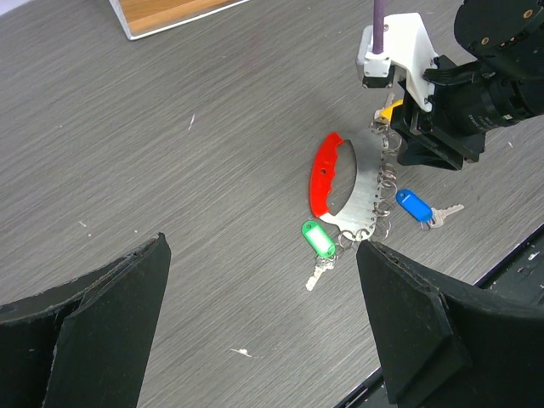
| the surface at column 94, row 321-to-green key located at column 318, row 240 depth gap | 30.6 centimetres |
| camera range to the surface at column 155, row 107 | 45.0 centimetres |
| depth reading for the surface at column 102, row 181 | 41.9 centimetres |
